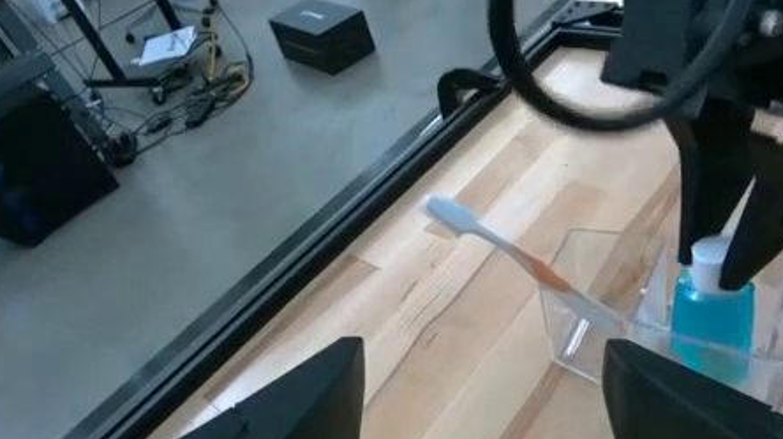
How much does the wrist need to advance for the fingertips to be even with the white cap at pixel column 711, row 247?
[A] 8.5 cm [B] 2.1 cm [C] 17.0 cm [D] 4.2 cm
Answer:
[C] 17.0 cm
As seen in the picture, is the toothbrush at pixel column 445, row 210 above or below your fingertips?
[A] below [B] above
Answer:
[B] above
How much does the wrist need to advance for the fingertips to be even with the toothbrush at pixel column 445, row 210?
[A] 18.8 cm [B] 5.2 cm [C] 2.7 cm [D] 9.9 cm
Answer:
[A] 18.8 cm
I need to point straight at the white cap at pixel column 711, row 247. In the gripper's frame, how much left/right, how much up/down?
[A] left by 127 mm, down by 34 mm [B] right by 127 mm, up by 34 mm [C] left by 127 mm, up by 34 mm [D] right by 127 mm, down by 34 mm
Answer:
[D] right by 127 mm, down by 34 mm
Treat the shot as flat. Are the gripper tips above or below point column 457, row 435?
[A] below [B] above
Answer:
[B] above
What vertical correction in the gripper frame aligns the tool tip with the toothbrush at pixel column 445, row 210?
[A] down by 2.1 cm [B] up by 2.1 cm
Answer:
[A] down by 2.1 cm
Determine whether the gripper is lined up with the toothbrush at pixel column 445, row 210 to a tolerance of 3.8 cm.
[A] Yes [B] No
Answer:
[A] Yes
